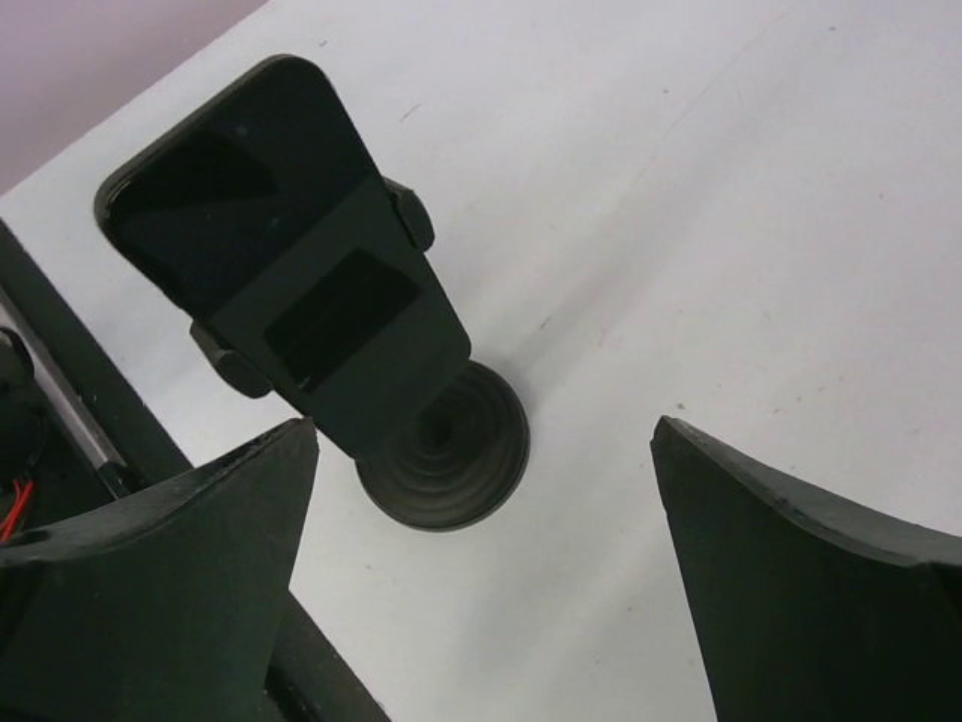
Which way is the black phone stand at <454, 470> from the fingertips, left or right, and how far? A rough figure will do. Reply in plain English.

Measured left/right from the fingertips, the black phone stand at <454, 470> sits 2 cm left.

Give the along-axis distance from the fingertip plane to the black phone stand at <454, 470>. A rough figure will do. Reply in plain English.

To be level with the black phone stand at <454, 470>, the gripper must still advance 10 cm.

